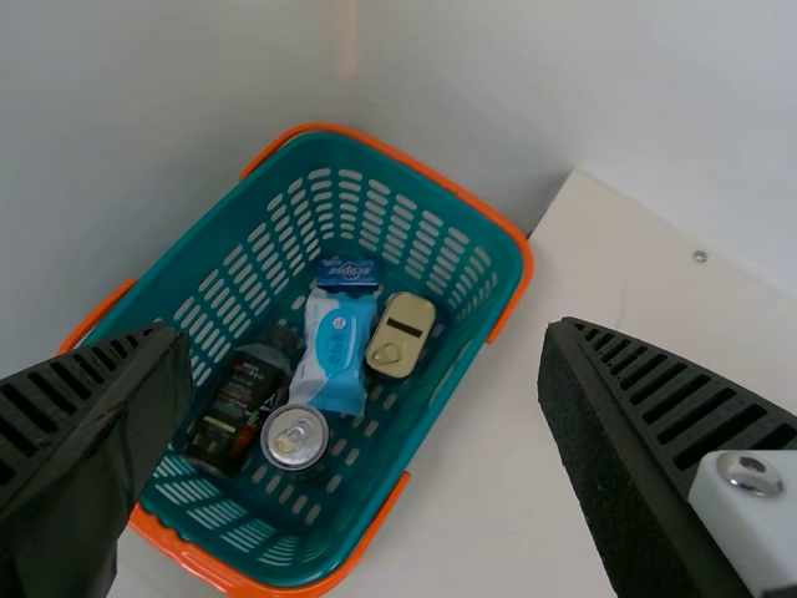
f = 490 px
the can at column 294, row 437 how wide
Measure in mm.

56mm

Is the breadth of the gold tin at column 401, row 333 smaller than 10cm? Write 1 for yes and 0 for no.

1

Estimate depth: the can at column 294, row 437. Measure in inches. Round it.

16in

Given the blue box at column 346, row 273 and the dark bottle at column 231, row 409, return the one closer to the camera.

The dark bottle

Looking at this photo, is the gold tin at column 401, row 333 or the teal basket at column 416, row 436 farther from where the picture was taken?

The gold tin

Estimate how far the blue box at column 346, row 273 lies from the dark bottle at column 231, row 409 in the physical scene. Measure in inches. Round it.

8in

